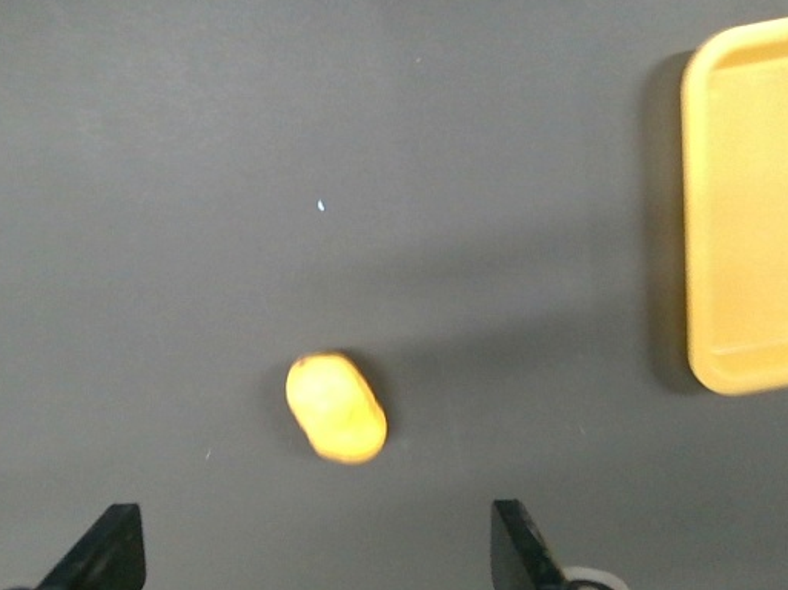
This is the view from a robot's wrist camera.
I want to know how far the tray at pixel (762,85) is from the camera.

41.1 cm

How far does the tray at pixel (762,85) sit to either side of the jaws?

Right 29.3 cm

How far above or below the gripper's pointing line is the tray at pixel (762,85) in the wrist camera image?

Up 20.0 cm

